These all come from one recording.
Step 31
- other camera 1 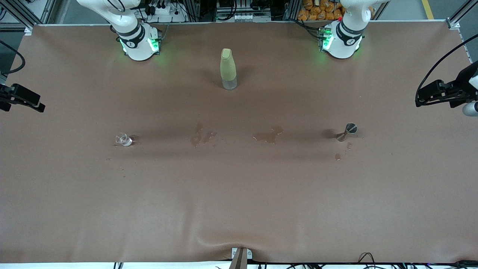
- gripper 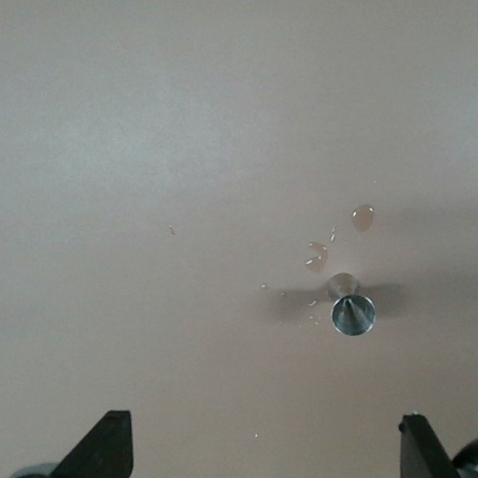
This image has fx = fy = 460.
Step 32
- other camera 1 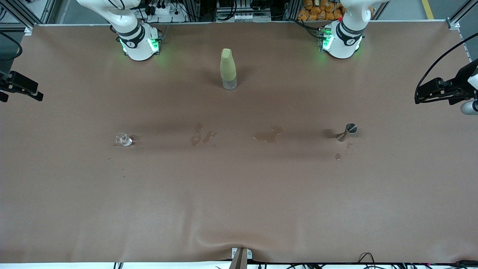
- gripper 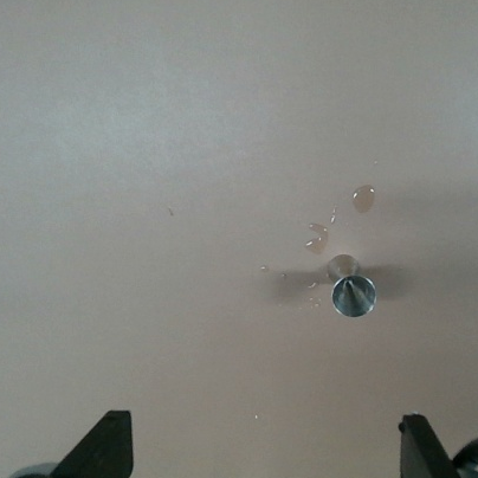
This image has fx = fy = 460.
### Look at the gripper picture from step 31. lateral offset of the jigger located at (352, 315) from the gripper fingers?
Right by 73 mm

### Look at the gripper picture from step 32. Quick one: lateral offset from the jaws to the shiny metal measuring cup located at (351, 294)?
Right by 71 mm

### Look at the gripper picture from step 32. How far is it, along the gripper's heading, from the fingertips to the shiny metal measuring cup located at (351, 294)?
343 mm

